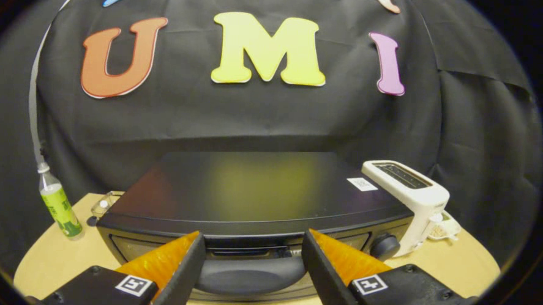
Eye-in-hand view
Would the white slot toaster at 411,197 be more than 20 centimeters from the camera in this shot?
Yes
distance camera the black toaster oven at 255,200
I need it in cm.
18.8 centimeters
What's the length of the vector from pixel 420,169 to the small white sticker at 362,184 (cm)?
80.7 centimeters
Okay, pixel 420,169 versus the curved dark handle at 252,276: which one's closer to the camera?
The curved dark handle at 252,276
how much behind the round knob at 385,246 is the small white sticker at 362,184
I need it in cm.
7.3 centimeters
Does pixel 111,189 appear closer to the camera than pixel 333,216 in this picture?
No
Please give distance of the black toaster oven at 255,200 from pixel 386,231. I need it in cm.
13.9 centimeters
